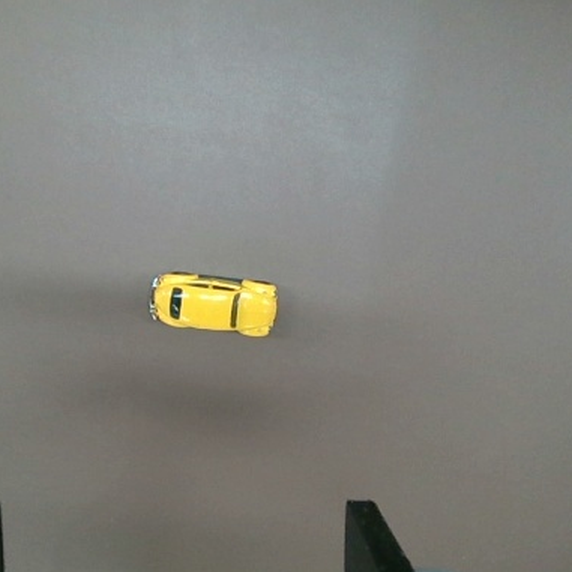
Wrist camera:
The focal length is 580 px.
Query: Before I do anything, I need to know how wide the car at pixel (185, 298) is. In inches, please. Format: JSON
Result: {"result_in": 1.8}
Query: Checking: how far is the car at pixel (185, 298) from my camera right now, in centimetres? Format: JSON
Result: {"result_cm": 48.4}
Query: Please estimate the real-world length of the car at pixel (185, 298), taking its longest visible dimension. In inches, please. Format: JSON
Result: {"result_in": 4.2}
